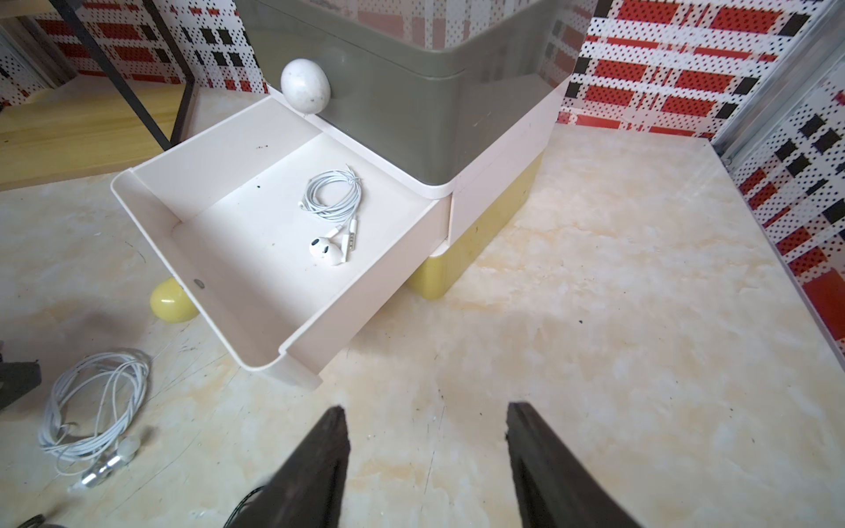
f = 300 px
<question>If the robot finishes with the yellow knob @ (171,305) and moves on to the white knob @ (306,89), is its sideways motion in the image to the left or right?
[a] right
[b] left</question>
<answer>a</answer>
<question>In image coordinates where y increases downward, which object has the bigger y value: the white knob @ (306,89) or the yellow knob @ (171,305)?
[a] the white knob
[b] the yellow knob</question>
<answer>b</answer>
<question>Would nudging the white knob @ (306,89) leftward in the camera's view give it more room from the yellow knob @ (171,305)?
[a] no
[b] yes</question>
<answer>a</answer>
